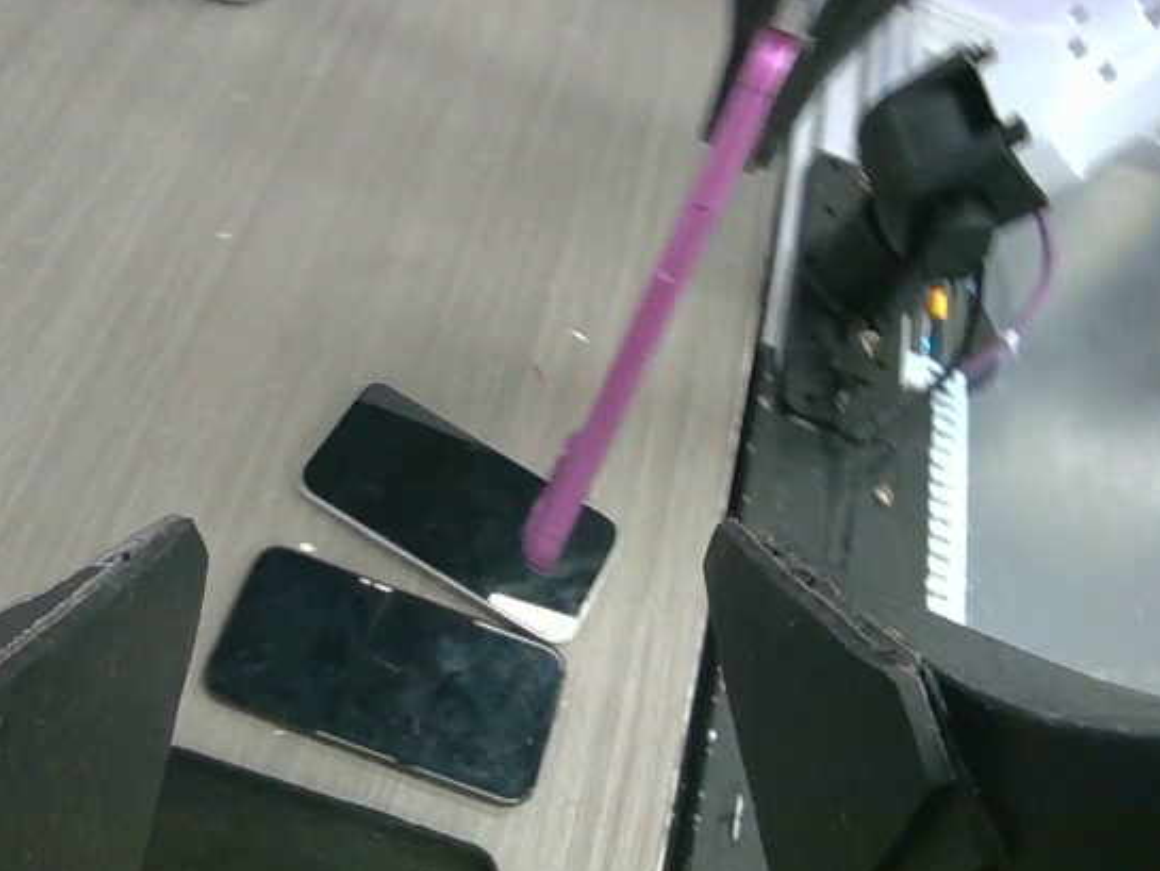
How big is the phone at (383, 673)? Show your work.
Actual size ≈ 14.5 cm
Edges: (231, 617), (548, 735)
Size in pixels = √((548 − 231)² + (735 − 617)²) = 338 px
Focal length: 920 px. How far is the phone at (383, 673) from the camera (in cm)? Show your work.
Depth = focal length × actual size ÷ size in pixels = 920 × 14.5 ÷ 338 = 39.5 cm
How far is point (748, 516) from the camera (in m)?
0.47
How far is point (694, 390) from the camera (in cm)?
50.3
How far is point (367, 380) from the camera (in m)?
0.46
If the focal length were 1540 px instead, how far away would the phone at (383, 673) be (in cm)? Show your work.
Depth = focal length × actual size ÷ size in pixels = 1540 × 14.5 ÷ 338 = 66.1 cm
